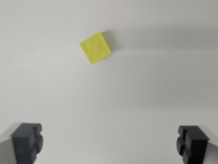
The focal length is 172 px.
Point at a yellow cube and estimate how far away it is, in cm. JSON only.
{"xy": [95, 47], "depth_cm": 38.5}
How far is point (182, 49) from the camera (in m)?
0.429
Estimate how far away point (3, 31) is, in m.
0.436
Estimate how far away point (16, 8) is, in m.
0.422
